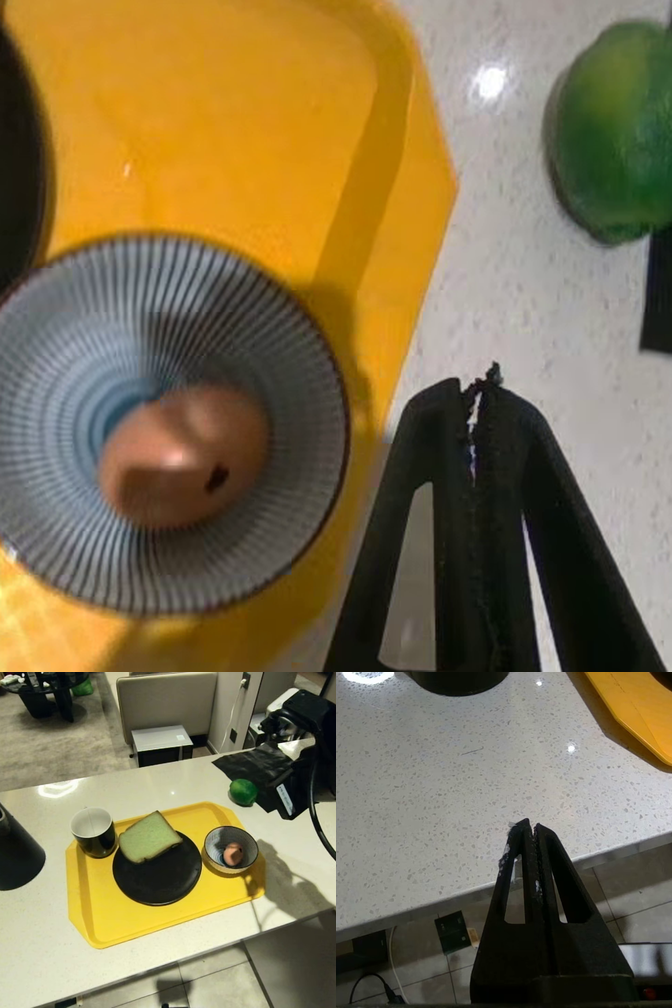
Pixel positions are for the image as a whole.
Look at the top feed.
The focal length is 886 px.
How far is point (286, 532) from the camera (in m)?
0.287
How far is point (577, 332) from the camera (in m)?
0.386
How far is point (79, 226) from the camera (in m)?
0.318
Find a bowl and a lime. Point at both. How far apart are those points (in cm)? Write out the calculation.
Bowl: at (51, 305), depth ~ 26.9 cm
Lime: at (636, 131), depth ~ 33.8 cm
Difference across the image ~ 21.4 cm
Depth difference = 33.8 - 26.9 = 6.9 cm
Total distance = sqrt(difference across the image**2 + depth difference**2) = sqrt(21.4**2 + 6.9**2) = 22.5 cm
